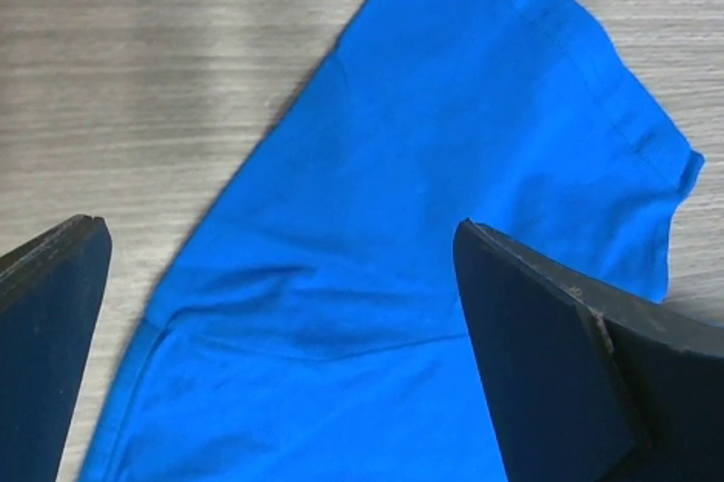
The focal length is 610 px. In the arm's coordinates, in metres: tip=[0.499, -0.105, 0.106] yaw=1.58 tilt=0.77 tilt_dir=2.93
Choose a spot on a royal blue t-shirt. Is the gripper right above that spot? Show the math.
Royal blue t-shirt: at (298, 384)
Where the gripper would land: (236, 176)
Gap right in the image ~ 0.024 m
Gap up in the image ~ -0.088 m
Image right, in the arm's axes = (cos(yaw), sin(yaw)) = (cos(1.58), sin(1.58)) = (-0.009, 1.000)
Image up, in the arm's axes = (-sin(yaw), cos(yaw)) = (-1.000, -0.009)
Move = gap right * image right + gap up * image up = 0.024 * (-0.009, 1.000) + (-0.088) * (-1.000, -0.009) = (0.088, 0.025) m
Goal = tip + move = (0.499, -0.105) + (0.088, 0.025) = (0.587, -0.080) m
Length of the move = sqrt(0.088**2 + 0.025**2) = 0.091 m
Lined up (within 0.02 m)? 0.091 >= 0.02, so no
